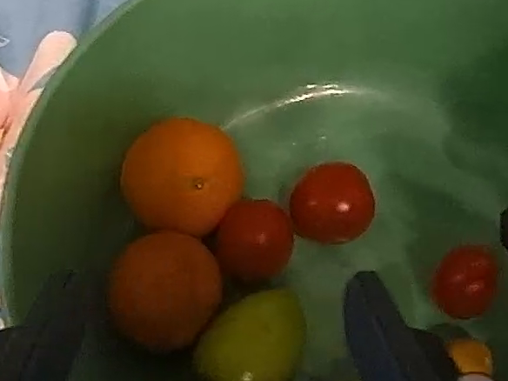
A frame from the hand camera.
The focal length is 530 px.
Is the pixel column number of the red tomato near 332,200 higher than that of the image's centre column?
yes
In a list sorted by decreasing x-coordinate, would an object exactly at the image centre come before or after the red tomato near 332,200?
after
